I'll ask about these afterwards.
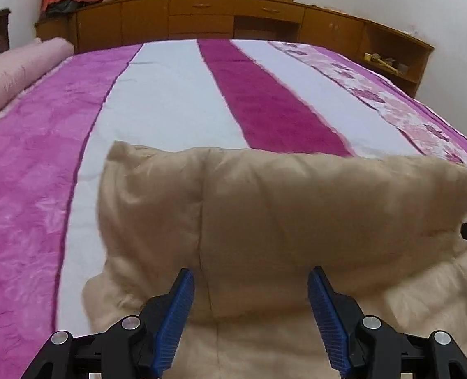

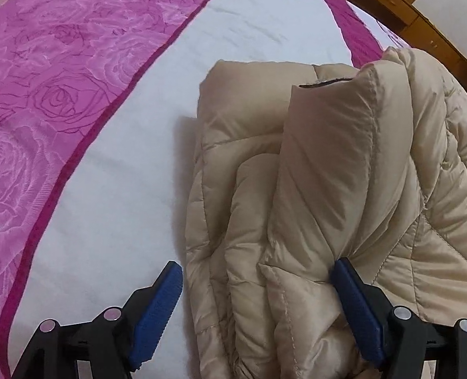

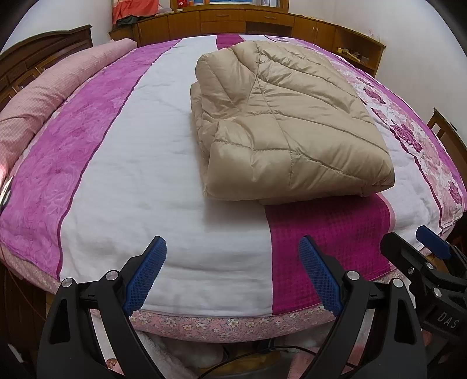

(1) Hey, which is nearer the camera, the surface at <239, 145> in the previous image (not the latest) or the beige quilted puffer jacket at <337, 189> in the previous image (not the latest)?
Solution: beige quilted puffer jacket at <337, 189> in the previous image (not the latest)
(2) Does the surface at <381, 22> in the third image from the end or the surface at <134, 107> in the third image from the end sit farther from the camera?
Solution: surface at <381, 22> in the third image from the end
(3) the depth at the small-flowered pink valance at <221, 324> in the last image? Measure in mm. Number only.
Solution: 156
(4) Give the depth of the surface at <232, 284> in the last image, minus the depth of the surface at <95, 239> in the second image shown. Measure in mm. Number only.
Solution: 48
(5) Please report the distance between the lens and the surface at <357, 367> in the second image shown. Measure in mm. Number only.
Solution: 67
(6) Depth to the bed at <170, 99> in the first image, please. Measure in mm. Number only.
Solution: 538
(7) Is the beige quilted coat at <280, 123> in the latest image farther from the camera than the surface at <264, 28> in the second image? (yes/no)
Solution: no
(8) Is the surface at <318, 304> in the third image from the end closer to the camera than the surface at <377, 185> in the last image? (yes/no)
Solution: yes
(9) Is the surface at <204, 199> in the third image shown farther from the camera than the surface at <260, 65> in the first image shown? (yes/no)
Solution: no
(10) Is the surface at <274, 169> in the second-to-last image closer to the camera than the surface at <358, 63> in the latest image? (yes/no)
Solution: yes
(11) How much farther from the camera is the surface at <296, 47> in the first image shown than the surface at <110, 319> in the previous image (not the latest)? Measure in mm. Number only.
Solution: 1167
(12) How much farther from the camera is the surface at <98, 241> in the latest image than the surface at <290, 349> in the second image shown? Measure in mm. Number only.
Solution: 98
